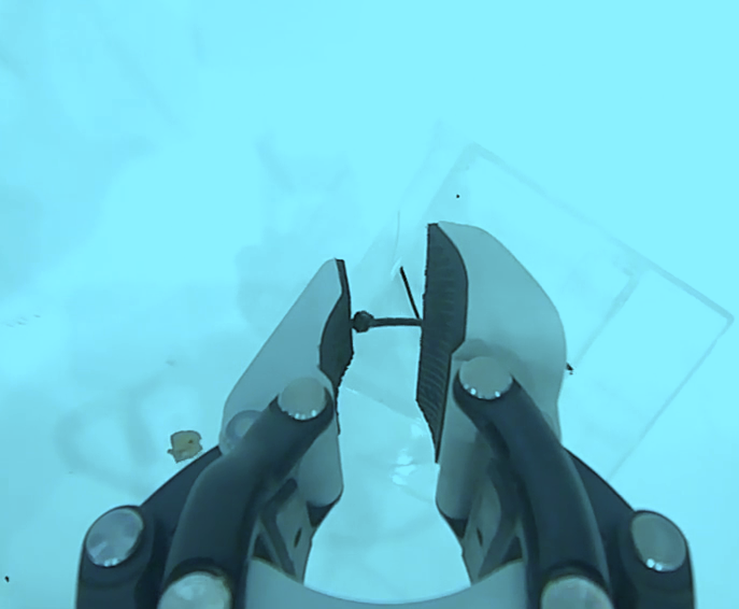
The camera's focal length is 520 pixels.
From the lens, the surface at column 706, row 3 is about 6.0 in away.
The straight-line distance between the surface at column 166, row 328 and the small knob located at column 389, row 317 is 3.0 in.
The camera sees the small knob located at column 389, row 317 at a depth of 7.4 in.
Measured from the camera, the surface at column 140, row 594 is 2.7 in away.
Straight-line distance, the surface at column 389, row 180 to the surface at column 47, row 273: 4.6 in.
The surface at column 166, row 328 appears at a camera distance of 7.3 in.
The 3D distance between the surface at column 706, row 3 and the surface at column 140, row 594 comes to 8.2 in.
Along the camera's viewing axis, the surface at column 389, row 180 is 6.7 in out.
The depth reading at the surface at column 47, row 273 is 7.0 in.
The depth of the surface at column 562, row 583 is 2.4 in.
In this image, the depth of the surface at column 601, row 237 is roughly 7.1 in.
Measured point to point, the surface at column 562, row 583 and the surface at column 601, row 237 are 5.6 in apart.
